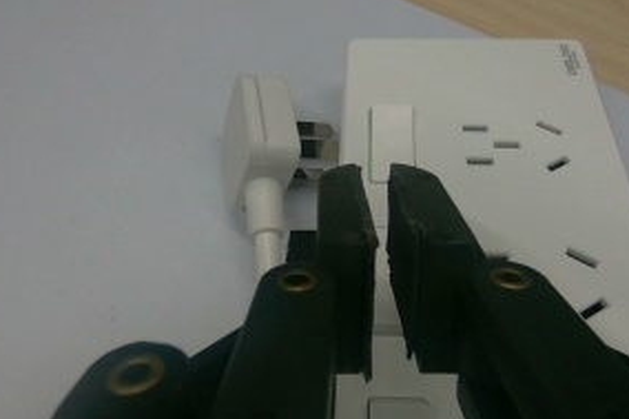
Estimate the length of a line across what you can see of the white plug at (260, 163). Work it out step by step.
Real size ≈ 5.1 cm
Edge pixels: (254, 239), (267, 78)
Size in the image = sqrt((267 - 254)^2 + (239 - 78)^2) = 162 px
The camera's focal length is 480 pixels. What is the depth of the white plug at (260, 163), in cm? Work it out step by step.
Depth = focal length * real size / size in the image = 480 * 5.1 / 162 = 15.1 cm
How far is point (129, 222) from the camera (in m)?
0.166
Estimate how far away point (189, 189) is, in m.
0.173
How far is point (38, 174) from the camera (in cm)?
17.9
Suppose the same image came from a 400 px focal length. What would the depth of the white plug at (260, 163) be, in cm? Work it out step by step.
Depth = focal length * real size / size in the image = 400 * 5.1 / 162 = 12.6 cm
